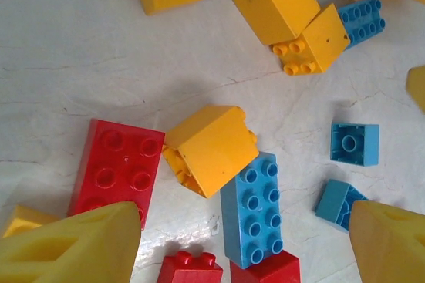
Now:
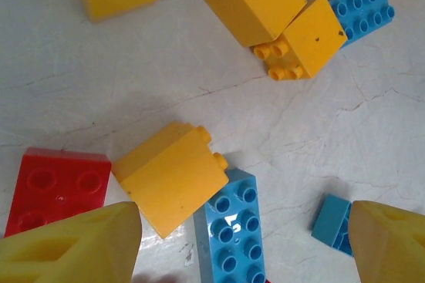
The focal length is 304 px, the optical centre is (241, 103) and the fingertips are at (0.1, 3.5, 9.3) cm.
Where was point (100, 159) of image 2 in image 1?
[156, 130]
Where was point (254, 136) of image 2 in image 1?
[271, 124]
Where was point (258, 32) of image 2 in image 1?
[282, 31]
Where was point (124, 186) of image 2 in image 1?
[180, 150]
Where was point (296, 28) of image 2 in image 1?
[312, 29]
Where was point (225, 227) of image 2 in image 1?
[252, 196]
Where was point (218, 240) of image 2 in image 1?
[246, 207]
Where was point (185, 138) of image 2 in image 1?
[227, 114]
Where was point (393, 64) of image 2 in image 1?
[381, 70]
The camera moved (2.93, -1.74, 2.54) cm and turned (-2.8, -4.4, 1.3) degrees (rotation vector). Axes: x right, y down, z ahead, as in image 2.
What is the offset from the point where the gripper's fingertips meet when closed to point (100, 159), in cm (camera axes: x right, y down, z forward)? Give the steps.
Same point in image 1: (156, 130)
Lens distortion: small
Without the rotation = (156, 130) rotated by (2.8, 4.4, -1.3) degrees = (181, 116)
Parallax in x = 181 - 100 = 81 px
Pixels from centre = 181 - 241 = -60 px
Depth = (focal length * move right - pixels from centre * move ahead) / parallax = (304 * 2.93 - (-60) * 2.54) / 81 = (890.72 - (-152.4)) / 81 = 1043.12 / 81 = 12.9 cm
Right of the camera = (x - centre x) * depth / focal length = (100 - 241) * 12.9 / 304 = -6.0 cm
Down from the camera = (y - centre y) * depth / focal length = (159 - 103) * 12.9 / 304 = 2.4 cm
Offset = (right, down, depth) - fingertips = (-6.0, 2.4, 12.9) - (0.1, 3.5, 9.3) = (-6.1, -1.1, 3.6) cm
Between the fingers? no
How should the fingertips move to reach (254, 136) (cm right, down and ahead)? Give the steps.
Same point in image 1: (271, 124)
Lens distortion: small
Without the rotation = (271, 124) rotated by (2.8, 4.4, -1.3) degrees = (295, 108)
Parallax in x = 295 - 254 = 41 px
Pixels from centre = 295 - 241 = 54 px
Depth = (focal length * move right - pixels from centre * move ahead) / parallax = (304 * 2.93 - 54 * 2.54) / 41 = (890.72 - 137.16) / 41 = 753.56 / 41 = 18.4 cm
Right of the camera = (x - centre x) * depth / focal length = (254 - 241) * 18.4 / 304 = 0.8 cm
Down from the camera = (y - centre y) * depth / focal length = (136 - 103) * 18.4 / 304 = 2.0 cm
Offset = (right, down, depth) - fingertips = (0.8, 2.0, 18.4) - (0.1, 3.5, 9.3) = (0.7, -1.5, 9.1) cm
Between the fingers? no
